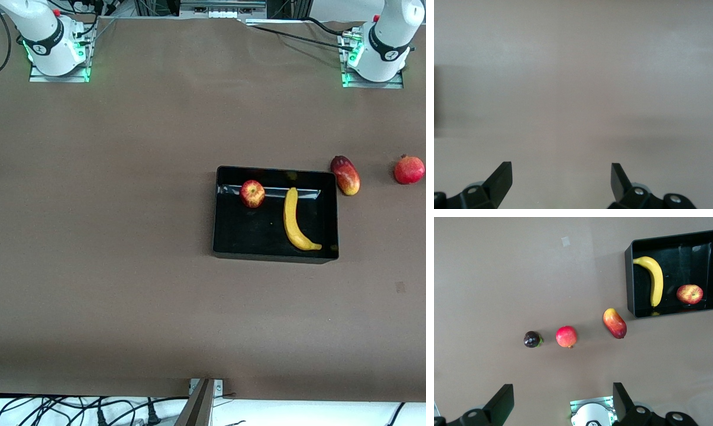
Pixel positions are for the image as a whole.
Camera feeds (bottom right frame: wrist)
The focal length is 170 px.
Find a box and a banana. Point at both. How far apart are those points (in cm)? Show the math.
Box: pixel (628, 282), depth ≈ 59.1 cm
Banana: pixel (657, 277), depth ≈ 57.9 cm
Difference in the image plane ≈ 9.7 cm
Depth difference = 59.1 - 57.9 = 1.2 cm
Distance = √(difference in the image plane² + depth difference²) = √(9.7² + 1.2²) = 9.8 cm
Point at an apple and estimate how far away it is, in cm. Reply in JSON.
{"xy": [688, 293], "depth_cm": 56.9}
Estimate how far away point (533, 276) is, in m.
0.613
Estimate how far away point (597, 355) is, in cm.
68.7
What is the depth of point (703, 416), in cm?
75.8
